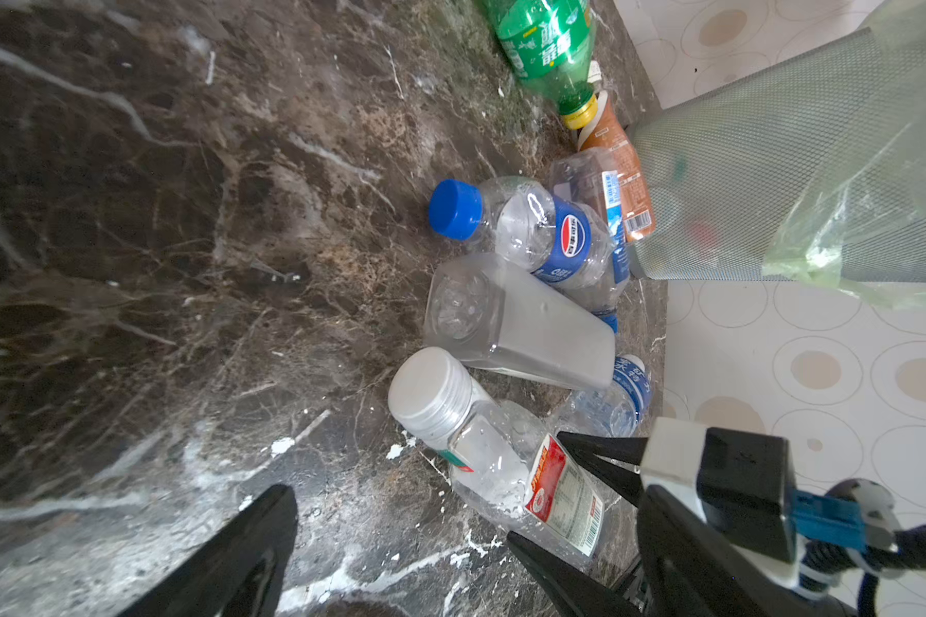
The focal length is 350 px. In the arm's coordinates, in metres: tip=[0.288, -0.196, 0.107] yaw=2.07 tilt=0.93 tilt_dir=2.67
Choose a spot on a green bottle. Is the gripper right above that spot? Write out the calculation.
Green bottle: at (547, 31)
Going straight down, the gripper lands at: (302, 427)
Error right in the image ≈ 0.139 m
Error up in the image ≈ 0.225 m
Image right, in the arm's axes = (cos(yaw), sin(yaw)) = (cos(2.07), sin(2.07)) = (-0.479, 0.878)
Image up, in the arm's axes = (-sin(yaw), cos(yaw)) = (-0.878, -0.479)
Move = error right × image right + error up × image up = 0.139 × (-0.479, 0.878) + 0.225 × (-0.878, -0.479) = (-0.264, 0.014) m
Goal = tip + move = (0.288, -0.196) + (-0.264, 0.014) = (0.024, -0.182) m
Length of the move = √((-0.264)² + 0.014²) = 0.264 m
Lined up (within 0.02 m)? 0.264 ≥ 0.02, so no
